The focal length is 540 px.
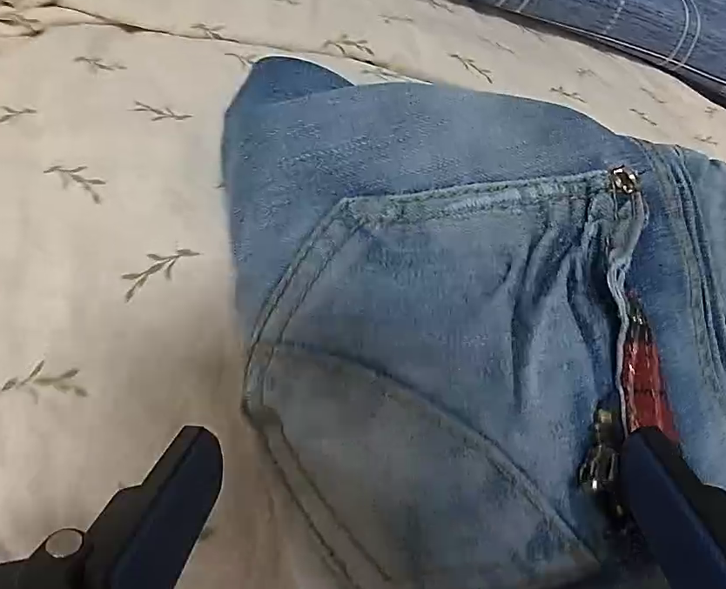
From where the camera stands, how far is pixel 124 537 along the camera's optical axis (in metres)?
0.079

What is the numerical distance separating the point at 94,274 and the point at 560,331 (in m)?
0.137

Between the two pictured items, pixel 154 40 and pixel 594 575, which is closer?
pixel 594 575

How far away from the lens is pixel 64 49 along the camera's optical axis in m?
0.204

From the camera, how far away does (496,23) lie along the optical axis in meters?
0.321

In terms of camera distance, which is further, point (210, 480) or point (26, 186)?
point (26, 186)

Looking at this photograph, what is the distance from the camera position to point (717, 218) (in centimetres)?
19.0

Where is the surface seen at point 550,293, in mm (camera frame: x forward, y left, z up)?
(132, -48, 0)

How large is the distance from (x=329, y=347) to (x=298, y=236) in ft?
0.108

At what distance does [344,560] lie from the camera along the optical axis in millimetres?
102

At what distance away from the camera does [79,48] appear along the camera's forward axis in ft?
0.679

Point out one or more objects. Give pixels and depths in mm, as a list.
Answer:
- folded jeans [471,384]: 118 mm

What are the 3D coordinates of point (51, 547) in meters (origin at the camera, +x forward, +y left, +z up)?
(0.075, 0.056, -0.044)

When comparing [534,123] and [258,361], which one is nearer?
[258,361]

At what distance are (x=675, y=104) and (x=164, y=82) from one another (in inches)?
14.46

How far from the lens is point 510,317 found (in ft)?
0.422

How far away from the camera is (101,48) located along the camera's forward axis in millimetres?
212

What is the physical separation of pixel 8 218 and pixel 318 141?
0.362ft
